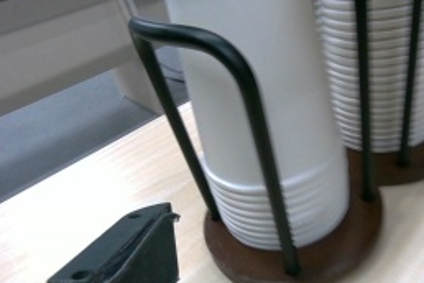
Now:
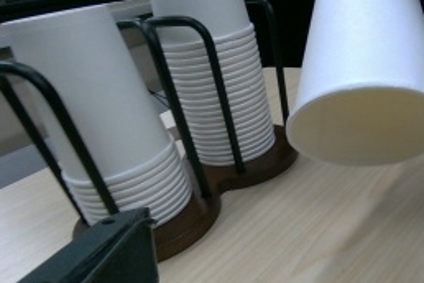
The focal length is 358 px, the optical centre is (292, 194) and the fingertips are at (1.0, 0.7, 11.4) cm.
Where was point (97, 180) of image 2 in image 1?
[274, 188]
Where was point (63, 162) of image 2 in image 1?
[207, 153]
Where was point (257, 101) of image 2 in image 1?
out of view
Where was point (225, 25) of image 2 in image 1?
out of view
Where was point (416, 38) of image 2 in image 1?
out of view
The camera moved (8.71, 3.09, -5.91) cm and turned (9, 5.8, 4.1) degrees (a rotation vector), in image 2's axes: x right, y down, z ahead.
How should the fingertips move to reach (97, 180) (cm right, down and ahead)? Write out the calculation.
Same point in image 1: (274, 188)
Lens distortion: small
With the camera's turn undone = (274, 188) rotated by (-9, -5.8, -4.1) degrees = (239, 247)
Disparity in x = 239 − 97 = 142 px
Pixels from centre = 239 − 292 = -53 px
Depth = (focal length × move right − pixels from centre × move ahead) ÷ disparity = (358 × 8.71 − (-53) × (-5.91)) ÷ 142 = (3118.18 − 313.23) ÷ 142 = 2804.95 ÷ 142 = 19.8 cm
Right of the camera = (x − centre x) × depth ÷ focal length = (97 − 292) × 19.8 ÷ 358 = -10.8 cm
Down from the camera = (y − centre y) × depth ÷ focal length = (180 − 194) × 19.8 ÷ 358 = -0.8 cm
Offset = (right, down, depth) − fingertips = (-10.8, -0.8, 19.8) − (1.0, 0.7, 11.4) = (-11.8, -1.5, 8.4) cm
Is that point where the fingertips would close? no
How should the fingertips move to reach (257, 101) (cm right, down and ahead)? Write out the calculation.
Same point in image 1: out of view, so can't triangulate
Depth ≈ 28.5 cm
Right of the camera = (x − centre x) × depth ÷ focal length = (257 − 292) × 28.5 ÷ 358 = -2.8 cm
Down from the camera = (y − centre y) × depth ÷ focal length = (101 − 194) × 28.5 ÷ 358 = -7.4 cm
Offset = (right, down, depth) − fingertips = (-2.8, -7.4, 28.5) − (1.0, 0.7, 11.4) = (-3.8, -8.1, 17.1) cm
Is that point where the fingertips would close? no
